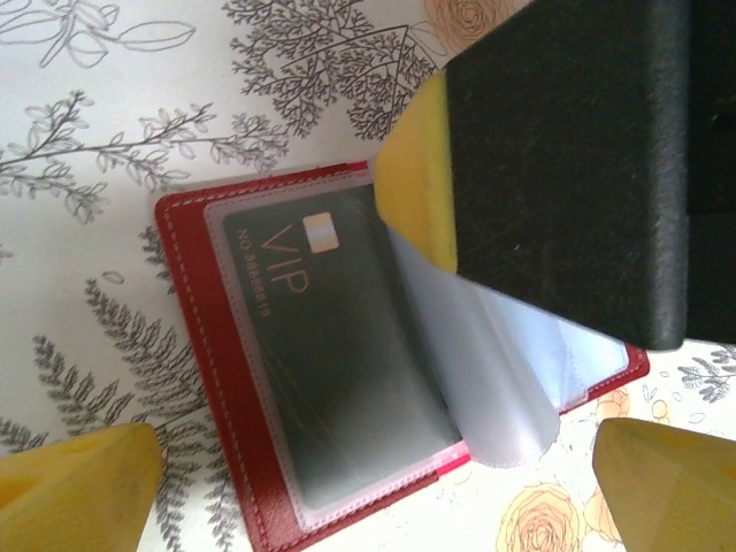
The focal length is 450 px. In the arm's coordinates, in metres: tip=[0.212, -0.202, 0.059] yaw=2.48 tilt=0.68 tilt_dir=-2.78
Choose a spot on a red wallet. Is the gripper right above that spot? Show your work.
Red wallet: at (277, 529)
Going straight down, the gripper lands at: (326, 409)
Gap right in the image ≈ -0.013 m
Gap up in the image ≈ -0.033 m
Image right, in the arm's axes = (cos(yaw), sin(yaw)) = (cos(2.48), sin(2.48)) = (-0.789, 0.614)
Image up, in the arm's axes = (-sin(yaw), cos(yaw)) = (-0.614, -0.789)
Move = gap right · image right + gap up · image up = -0.013 · (-0.789, 0.614) + (-0.033) · (-0.614, -0.789) = (0.031, 0.018) m
Target = tip + move = (0.212, -0.202) + (0.031, 0.018) = (0.243, -0.184) m
Length of the move = √(0.031² + 0.018²) = 0.036 m
Lined up (within 0.02 m)? 0.036 ≥ 0.02, so no
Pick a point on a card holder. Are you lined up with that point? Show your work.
Card holder: at (300, 495)
Going straight down, the gripper lands at: (326, 409)
Gap right in the image ≈ -0.007 m
Gap up in the image ≈ -0.023 m
Image right, in the arm's axes = (cos(yaw), sin(yaw)) = (cos(2.48), sin(2.48)) = (-0.789, 0.614)
Image up, in the arm's axes = (-sin(yaw), cos(yaw)) = (-0.614, -0.789)
Move = gap right · image right + gap up · image up = -0.007 · (-0.789, 0.614) + (-0.023) · (-0.614, -0.789) = (0.020, 0.014) m
Target = tip + move = (0.212, -0.202) + (0.020, 0.014) = (0.232, -0.188) m
Length of the move = √(0.020² + 0.014²) = 0.024 m
Lined up (within 0.02 m)? 0.024 ≥ 0.02, so no
